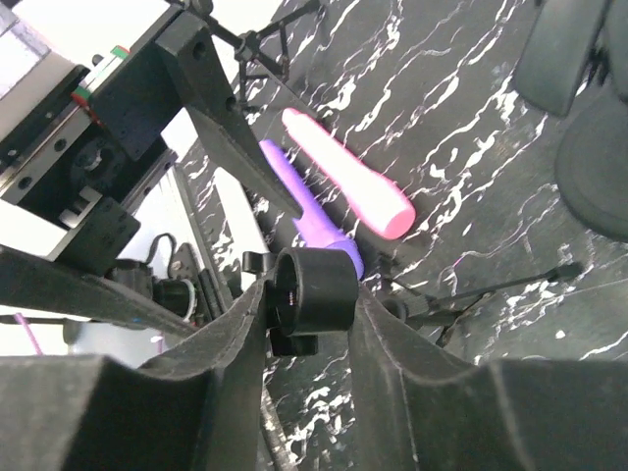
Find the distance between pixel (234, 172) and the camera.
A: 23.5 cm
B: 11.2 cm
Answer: A
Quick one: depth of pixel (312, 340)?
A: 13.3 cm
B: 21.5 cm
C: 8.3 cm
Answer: A
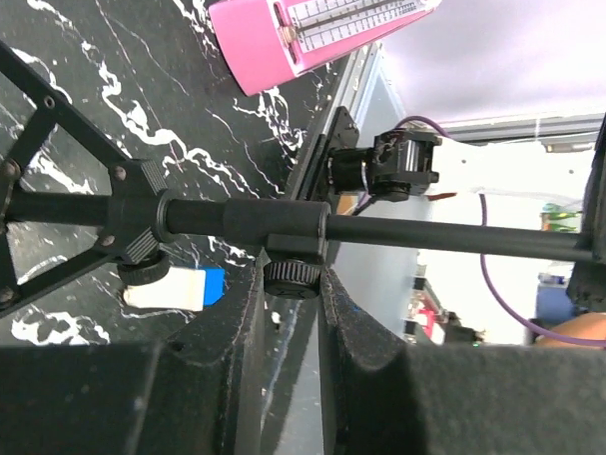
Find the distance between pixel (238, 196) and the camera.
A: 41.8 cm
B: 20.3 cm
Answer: A
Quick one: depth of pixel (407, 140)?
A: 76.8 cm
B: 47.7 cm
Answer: B
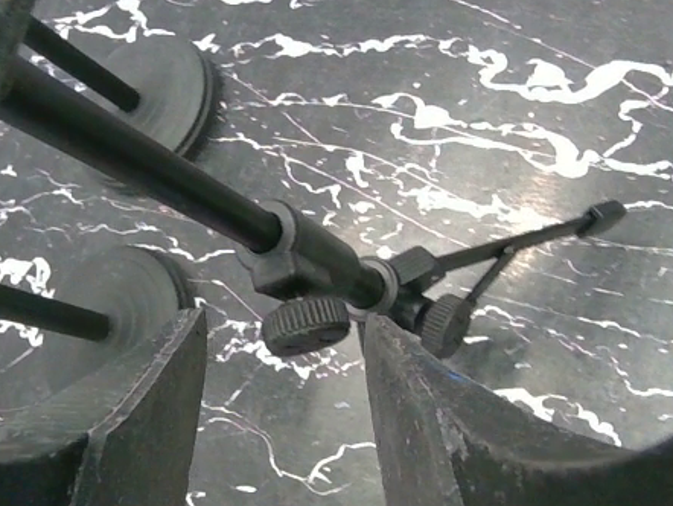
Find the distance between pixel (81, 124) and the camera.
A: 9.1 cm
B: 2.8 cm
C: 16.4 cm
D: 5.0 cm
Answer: A
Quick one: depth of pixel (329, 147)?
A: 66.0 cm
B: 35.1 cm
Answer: B
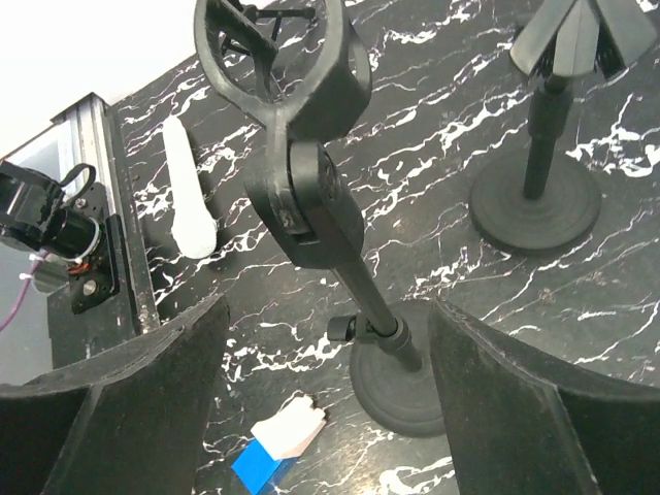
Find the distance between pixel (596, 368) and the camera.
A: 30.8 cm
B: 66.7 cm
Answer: A
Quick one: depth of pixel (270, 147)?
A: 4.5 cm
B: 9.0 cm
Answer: B
